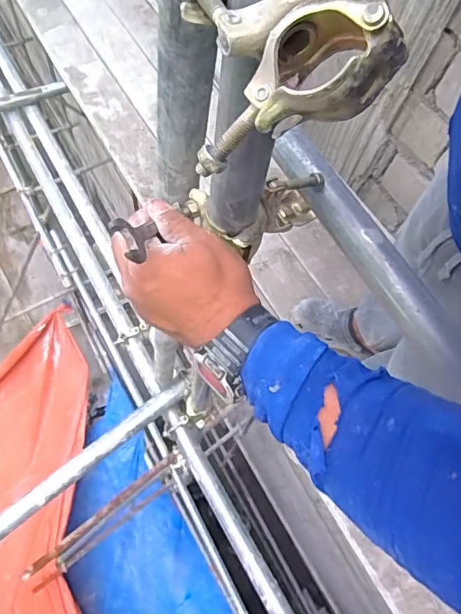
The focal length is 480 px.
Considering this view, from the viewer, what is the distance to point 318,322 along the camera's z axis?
1.31 m

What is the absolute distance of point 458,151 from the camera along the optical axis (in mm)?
376

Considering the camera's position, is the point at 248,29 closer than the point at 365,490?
Yes

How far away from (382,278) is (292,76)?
272 millimetres

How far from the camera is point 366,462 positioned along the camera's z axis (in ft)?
1.00

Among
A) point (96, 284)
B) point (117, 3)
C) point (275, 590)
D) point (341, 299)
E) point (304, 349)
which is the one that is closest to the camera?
point (304, 349)

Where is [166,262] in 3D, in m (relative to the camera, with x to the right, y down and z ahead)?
(-0.047, -0.036, 0.357)

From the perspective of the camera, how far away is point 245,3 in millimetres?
236

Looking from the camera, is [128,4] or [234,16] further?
[128,4]

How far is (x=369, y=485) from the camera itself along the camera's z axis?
0.989 feet

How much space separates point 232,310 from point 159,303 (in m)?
0.06

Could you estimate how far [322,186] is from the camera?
1.627ft

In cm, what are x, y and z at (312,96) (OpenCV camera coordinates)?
(4.1, -10.5, 22.2)

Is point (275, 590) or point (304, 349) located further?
point (275, 590)

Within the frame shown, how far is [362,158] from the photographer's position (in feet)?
5.84

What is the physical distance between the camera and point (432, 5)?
1.18 meters

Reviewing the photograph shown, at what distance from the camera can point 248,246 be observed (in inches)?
18.06

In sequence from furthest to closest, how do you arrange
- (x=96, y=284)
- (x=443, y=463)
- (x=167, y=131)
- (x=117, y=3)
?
(x=117, y=3) → (x=96, y=284) → (x=167, y=131) → (x=443, y=463)

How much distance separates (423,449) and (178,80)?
0.31 meters

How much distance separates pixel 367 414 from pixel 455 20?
4.255 feet

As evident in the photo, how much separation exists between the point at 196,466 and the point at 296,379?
1.05 m

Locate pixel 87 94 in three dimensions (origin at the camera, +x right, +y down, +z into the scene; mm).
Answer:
(-500, -744, 1591)

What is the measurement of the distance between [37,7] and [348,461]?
207.2 cm
